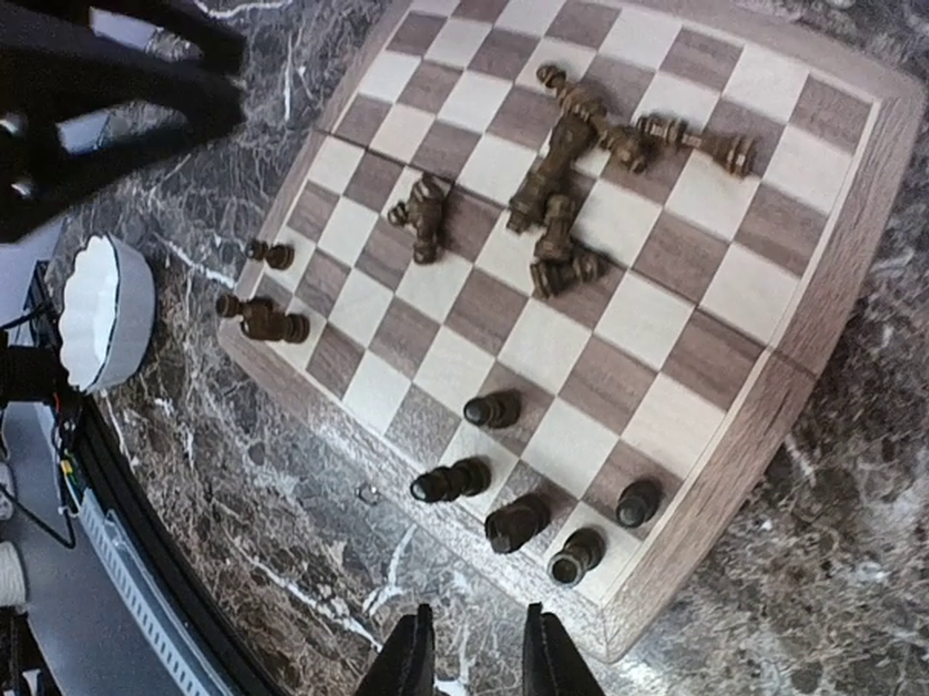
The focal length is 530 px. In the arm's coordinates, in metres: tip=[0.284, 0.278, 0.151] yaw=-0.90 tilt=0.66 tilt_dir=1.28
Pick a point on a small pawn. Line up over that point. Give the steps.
Small pawn: pixel (512, 525)
Spot straight below the gripper: (597, 522)
Offset right in the picture ≈ -0.025 m
Offset up in the picture ≈ 0.003 m
Picture right, in the arm's axes = (cos(yaw), sin(yaw)) = (cos(-0.90), sin(-0.90)) = (0.622, -0.783)
Picture up, in the arm's axes = (-sin(yaw), cos(yaw)) = (0.783, 0.622)
Move = offset right · picture right + offset up · picture up = -0.025 · (0.622, -0.783) + 0.003 · (0.783, 0.622) = (-0.013, 0.021) m
New position = tip + move = (0.284, 0.278) + (-0.013, 0.021) = (0.271, 0.299) m
Distance to move = √((-0.013)² + 0.021²) = 0.025 m
Lined up already (within 0.02 m)? 0.025 ≥ 0.02, so no
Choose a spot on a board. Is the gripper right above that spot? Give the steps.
Board: pixel (672, 368)
Spot straight below the gripper: (597, 522)
Offset right in the picture ≈ 0.029 m
Offset up in the picture ≈ 0.060 m
Picture right, in the arm's axes = (cos(yaw), sin(yaw)) = (cos(-0.90), sin(-0.90)) = (0.622, -0.783)
Picture up, in the arm's axes = (-sin(yaw), cos(yaw)) = (0.783, 0.622)
Move = offset right · picture right + offset up · picture up = 0.029 · (0.622, -0.783) + 0.060 · (0.783, 0.622) = (0.065, 0.015) m
New position = tip + move = (0.284, 0.278) + (0.065, 0.015) = (0.349, 0.293) m
Distance to move = √(0.065² + 0.015²) = 0.067 m
Lined up (within 0.02 m)? 0.067 ≥ 0.02, so no
